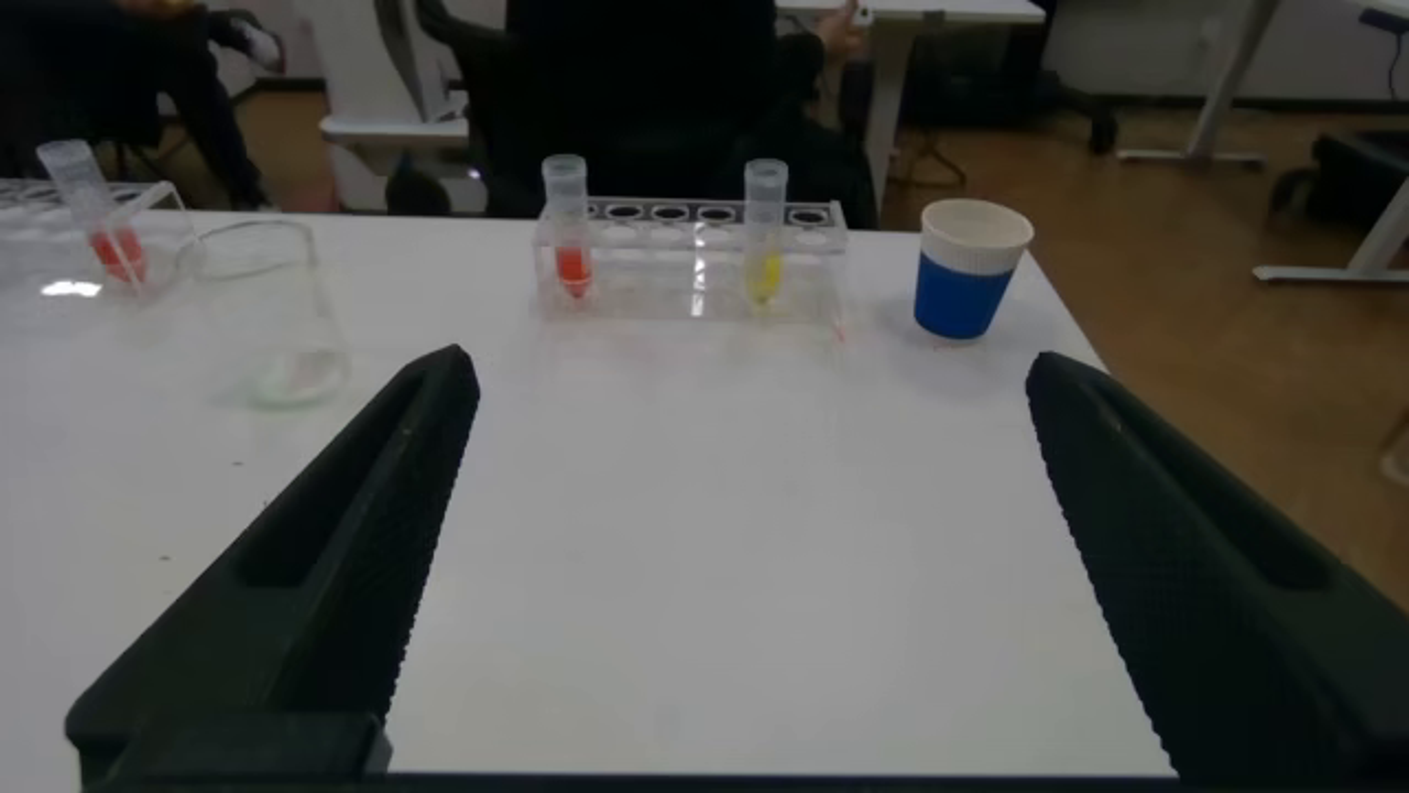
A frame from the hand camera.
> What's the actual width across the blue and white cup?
6.5 centimetres
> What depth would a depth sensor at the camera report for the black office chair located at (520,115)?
97.5 centimetres
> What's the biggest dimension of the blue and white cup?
10.5 centimetres
